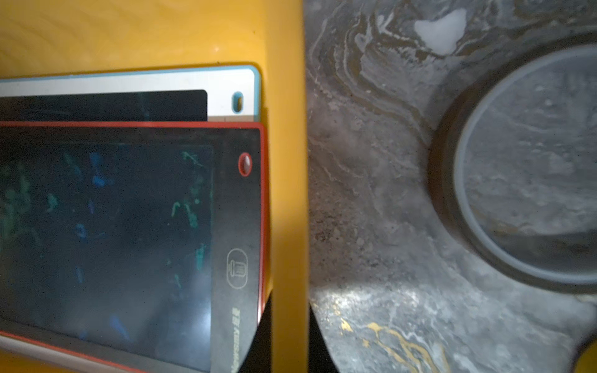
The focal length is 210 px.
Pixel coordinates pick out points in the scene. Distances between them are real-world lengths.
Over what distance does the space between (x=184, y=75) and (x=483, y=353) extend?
20.8 cm

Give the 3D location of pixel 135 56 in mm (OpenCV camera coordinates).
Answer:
(-89, -68, 120)

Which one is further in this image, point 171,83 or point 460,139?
point 171,83

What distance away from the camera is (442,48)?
0.328 ft

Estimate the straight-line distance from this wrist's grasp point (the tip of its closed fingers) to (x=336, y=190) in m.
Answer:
0.06

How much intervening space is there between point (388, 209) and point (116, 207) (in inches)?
6.48

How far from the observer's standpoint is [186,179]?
122 mm

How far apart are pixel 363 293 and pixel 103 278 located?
0.547 ft

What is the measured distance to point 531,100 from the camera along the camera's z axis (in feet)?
0.31

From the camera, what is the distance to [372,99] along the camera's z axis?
10.8cm

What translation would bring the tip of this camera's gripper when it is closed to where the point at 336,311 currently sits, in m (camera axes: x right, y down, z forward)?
(0.026, 0.017, 0.023)

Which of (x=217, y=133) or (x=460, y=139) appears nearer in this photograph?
(x=460, y=139)

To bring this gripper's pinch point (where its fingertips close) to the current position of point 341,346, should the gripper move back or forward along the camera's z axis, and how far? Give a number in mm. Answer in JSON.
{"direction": "back", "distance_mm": 31}

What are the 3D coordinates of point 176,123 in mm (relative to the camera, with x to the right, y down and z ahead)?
(-65, -32, 120)

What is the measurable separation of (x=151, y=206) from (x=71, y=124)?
77 mm

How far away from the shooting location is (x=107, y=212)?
13.5cm

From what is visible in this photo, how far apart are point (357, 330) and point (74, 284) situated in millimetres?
189

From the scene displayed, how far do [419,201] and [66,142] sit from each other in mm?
220

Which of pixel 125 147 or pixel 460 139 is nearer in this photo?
pixel 460 139

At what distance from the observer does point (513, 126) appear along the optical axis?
0.316 ft

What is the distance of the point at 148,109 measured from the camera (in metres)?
0.12

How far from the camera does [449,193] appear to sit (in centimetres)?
9.2

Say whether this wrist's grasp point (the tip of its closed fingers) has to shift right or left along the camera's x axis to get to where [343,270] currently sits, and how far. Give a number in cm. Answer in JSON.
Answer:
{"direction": "right", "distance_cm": 2.9}

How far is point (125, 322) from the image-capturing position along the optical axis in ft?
0.45

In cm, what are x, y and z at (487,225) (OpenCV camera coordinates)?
(9.6, 1.9, 10.1)
